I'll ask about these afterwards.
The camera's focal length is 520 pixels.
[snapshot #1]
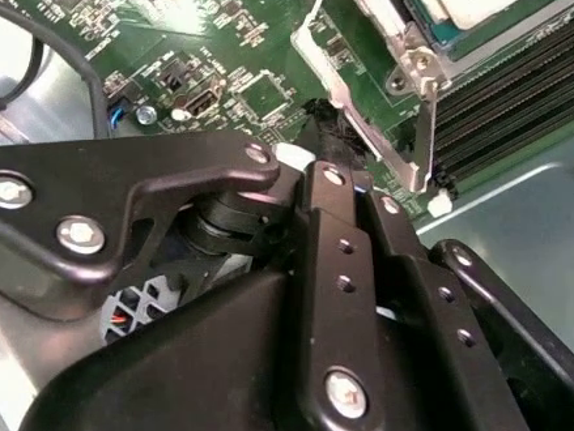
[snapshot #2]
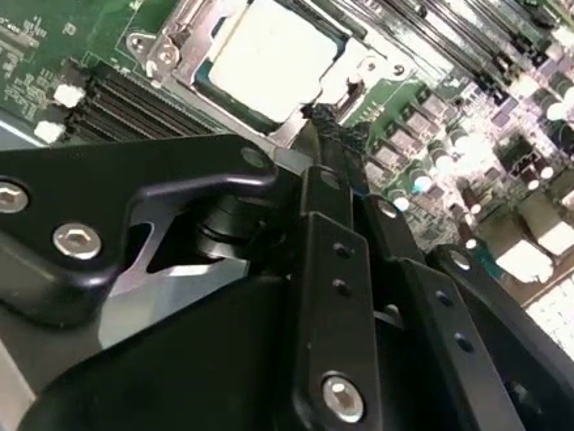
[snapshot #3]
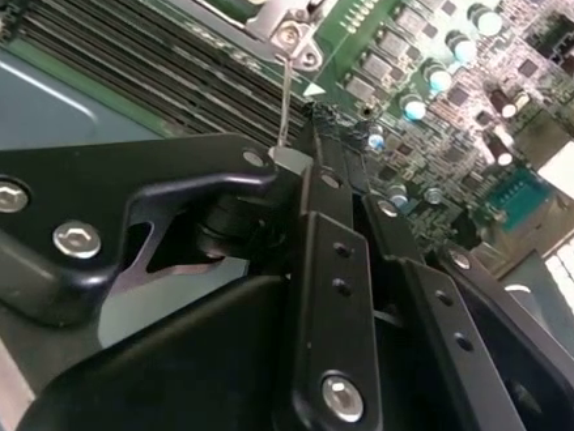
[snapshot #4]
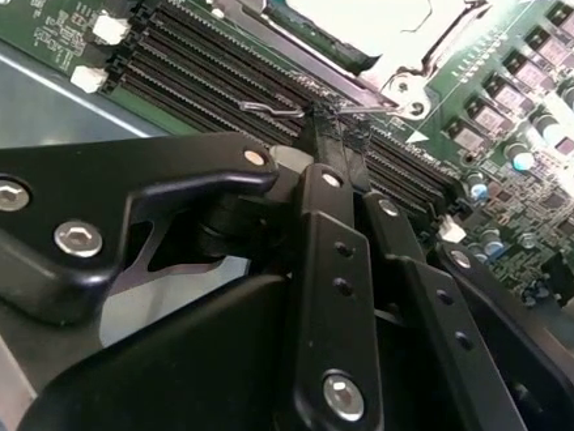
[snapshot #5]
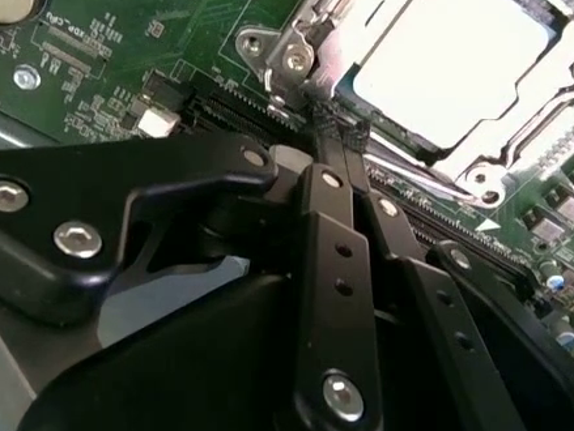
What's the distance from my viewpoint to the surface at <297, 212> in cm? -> 10.6 cm
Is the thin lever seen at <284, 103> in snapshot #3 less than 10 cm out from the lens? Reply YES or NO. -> NO
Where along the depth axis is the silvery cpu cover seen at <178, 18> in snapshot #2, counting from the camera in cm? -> 19.7 cm
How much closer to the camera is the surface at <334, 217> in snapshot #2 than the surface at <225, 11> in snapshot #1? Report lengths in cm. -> 7.5 cm
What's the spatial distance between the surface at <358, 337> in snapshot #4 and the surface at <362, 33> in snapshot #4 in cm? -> 12.2 cm
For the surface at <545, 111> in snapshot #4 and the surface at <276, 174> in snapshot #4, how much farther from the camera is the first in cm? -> 7.6 cm
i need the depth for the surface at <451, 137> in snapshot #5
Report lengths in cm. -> 15.4 cm
